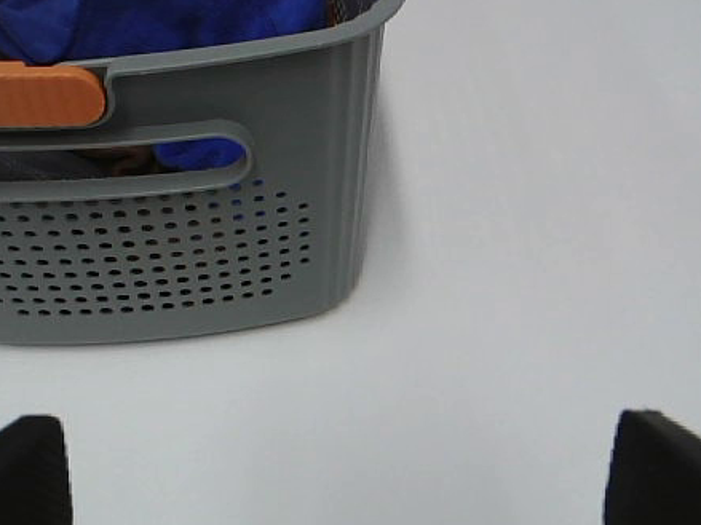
- Judge whether pixel (486, 10) lies more than 0.52 m away from the camera.
= yes
- is there a grey basket here
= yes
- Tell me the distance between pixel (679, 386) and pixel (465, 316). Use metres. No need to be exact. Just the number.
= 0.12
